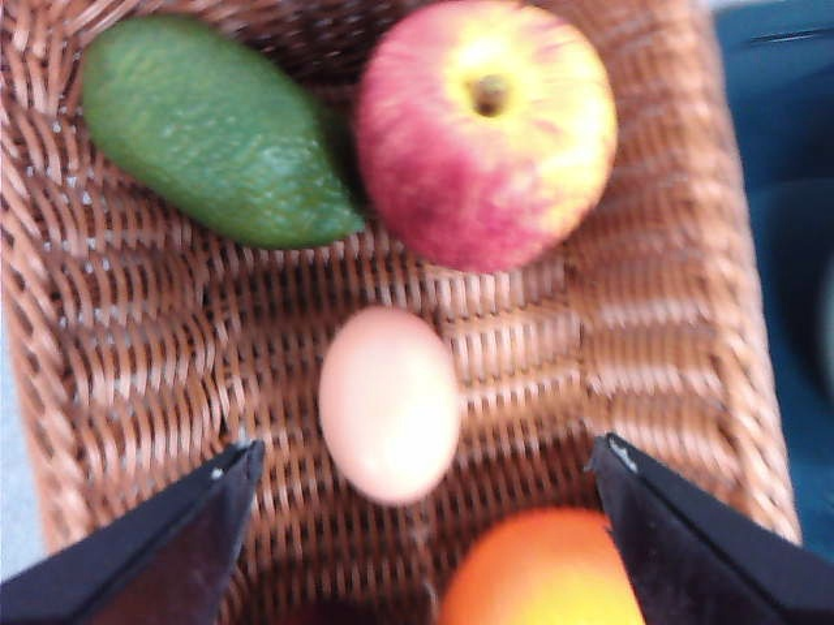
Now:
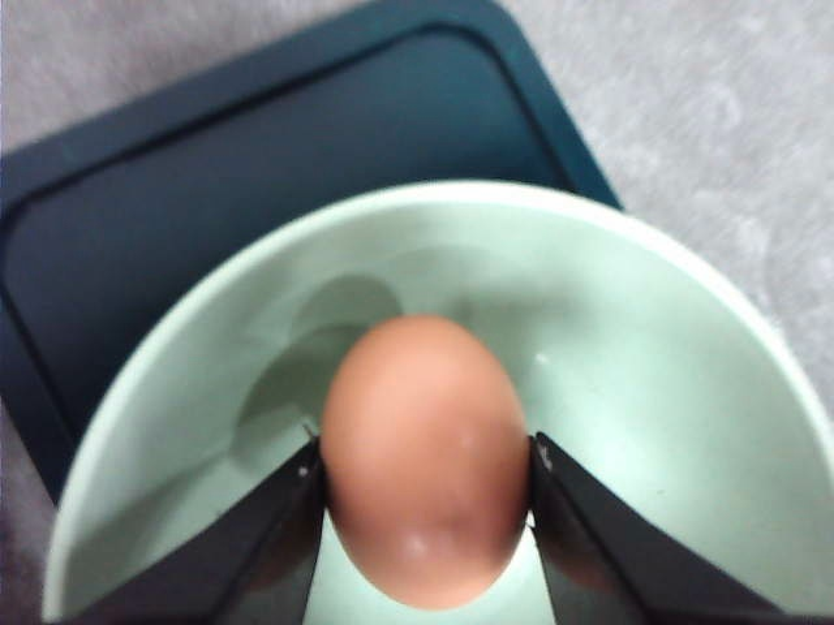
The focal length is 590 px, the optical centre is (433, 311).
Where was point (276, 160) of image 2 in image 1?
out of view
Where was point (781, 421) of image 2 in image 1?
out of view
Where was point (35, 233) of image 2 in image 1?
[754, 67]
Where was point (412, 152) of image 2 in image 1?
out of view
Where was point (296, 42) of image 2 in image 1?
out of view
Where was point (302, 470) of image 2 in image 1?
on the gripper
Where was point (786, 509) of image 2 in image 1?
out of view
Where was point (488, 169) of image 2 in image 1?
out of view
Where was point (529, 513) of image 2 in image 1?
on the gripper
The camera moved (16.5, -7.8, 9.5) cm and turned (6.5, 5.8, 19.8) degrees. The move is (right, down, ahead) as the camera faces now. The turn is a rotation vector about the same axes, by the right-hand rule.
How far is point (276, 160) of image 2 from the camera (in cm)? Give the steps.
Same point in image 1: out of view, so can't triangulate
Estimated depth ≈ 16.2 cm
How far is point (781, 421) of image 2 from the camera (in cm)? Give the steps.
Same point in image 1: out of view, so can't triangulate
Estimated depth ≈ 11.2 cm
